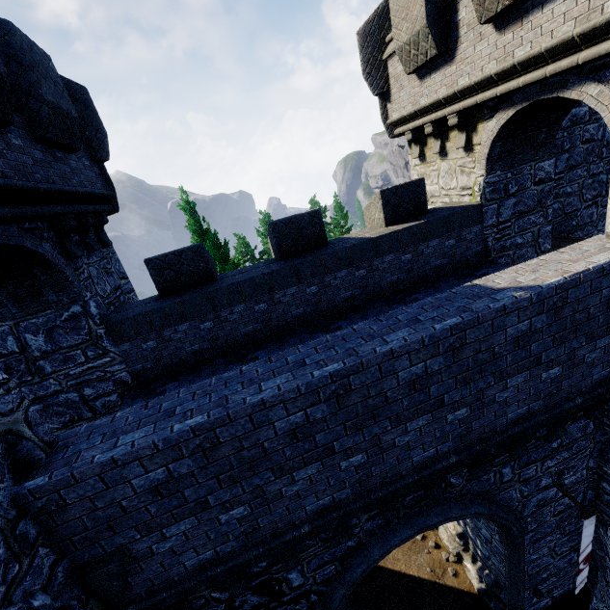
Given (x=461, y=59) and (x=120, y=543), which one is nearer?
(x=120, y=543)

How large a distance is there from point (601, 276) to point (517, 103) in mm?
4098

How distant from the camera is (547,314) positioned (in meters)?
4.86

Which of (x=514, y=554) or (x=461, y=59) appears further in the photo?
(x=514, y=554)

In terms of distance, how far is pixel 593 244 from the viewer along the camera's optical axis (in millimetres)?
5590

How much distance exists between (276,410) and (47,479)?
2732mm

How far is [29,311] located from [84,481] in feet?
13.9

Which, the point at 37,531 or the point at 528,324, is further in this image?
the point at 528,324

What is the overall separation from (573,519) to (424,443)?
6.87 meters

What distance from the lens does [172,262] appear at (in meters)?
7.19

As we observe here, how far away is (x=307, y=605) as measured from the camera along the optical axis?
6.30m

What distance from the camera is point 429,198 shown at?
10316 millimetres

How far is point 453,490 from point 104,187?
446 inches

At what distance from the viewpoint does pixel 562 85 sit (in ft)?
18.4

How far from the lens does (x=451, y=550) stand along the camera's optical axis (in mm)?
11163

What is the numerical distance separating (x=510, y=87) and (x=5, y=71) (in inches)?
342

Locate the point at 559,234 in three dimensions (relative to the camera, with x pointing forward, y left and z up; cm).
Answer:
(1116, -923, 255)

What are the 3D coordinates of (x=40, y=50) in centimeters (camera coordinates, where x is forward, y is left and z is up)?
(602, 515, 496)

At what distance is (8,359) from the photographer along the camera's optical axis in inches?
249

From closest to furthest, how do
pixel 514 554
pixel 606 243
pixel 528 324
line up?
pixel 528 324
pixel 606 243
pixel 514 554

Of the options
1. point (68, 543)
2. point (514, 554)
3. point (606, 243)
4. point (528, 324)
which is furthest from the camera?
point (514, 554)

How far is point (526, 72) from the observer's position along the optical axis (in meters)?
5.87

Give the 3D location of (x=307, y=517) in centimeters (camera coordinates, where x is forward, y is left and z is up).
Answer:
(484, -5, -333)
